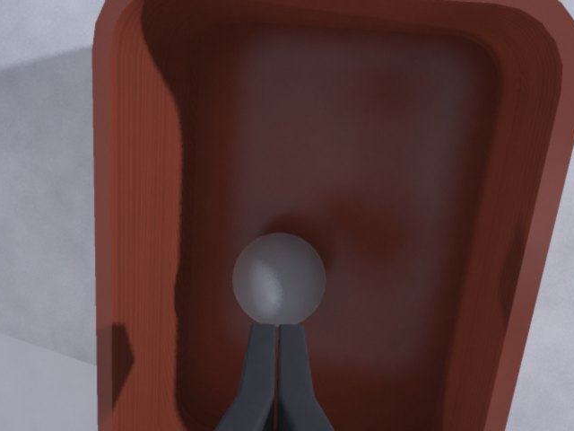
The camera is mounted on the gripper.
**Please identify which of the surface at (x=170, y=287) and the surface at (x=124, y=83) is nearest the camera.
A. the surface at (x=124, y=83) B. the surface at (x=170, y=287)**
A.

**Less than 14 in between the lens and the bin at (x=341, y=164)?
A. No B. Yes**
B.

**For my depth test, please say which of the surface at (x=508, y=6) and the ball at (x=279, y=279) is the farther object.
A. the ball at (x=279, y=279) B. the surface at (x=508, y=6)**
A.

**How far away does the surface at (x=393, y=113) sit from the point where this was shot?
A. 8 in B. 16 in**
A.

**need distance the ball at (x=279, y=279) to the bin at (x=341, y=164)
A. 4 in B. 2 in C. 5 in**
B.

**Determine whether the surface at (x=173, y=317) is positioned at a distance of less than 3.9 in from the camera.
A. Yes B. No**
B.

